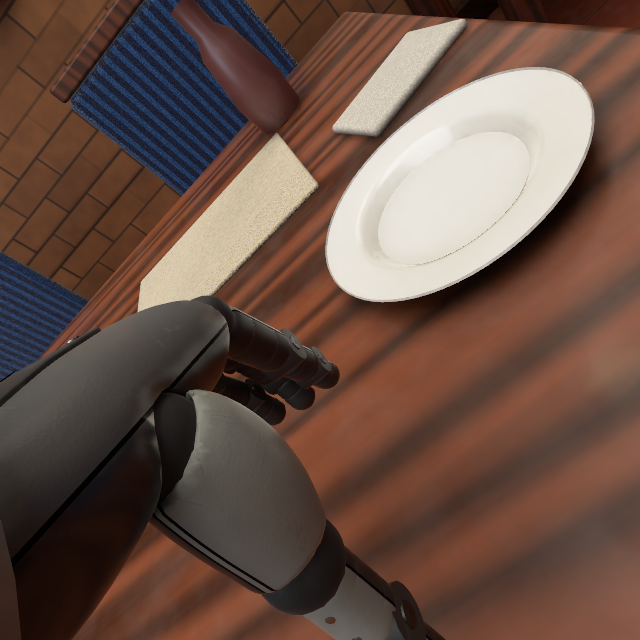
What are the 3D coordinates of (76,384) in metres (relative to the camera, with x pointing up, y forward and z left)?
(-0.010, 0.066, 0.036)

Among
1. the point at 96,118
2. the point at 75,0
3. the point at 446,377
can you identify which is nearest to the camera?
the point at 446,377

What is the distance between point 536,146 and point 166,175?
4.731 ft

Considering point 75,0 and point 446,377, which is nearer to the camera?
point 446,377

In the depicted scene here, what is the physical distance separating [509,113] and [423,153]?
66mm

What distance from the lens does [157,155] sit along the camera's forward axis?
56.98 inches

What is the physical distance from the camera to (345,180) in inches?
16.18

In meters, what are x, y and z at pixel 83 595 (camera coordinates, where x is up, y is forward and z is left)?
(-0.033, 0.054, 0.028)

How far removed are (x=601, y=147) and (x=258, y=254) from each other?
1.002ft

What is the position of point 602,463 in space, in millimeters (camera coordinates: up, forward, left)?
(-52, 162, -103)

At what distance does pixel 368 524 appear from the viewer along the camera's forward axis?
21.3cm

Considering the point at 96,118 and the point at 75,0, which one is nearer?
the point at 96,118

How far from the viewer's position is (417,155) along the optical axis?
0.332m

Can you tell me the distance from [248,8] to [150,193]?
40.66 inches

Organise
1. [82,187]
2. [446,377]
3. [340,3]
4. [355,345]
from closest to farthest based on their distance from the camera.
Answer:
[446,377], [355,345], [340,3], [82,187]

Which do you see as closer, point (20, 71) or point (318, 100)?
point (318, 100)

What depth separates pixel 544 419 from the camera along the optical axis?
18.4 centimetres

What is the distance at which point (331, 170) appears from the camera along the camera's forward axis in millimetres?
442

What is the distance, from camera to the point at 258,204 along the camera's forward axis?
20.22 inches

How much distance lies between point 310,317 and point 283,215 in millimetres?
158

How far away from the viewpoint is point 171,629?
26.5 centimetres

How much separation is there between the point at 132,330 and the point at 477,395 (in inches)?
6.66

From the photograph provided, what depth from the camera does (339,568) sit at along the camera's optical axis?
0.087 m
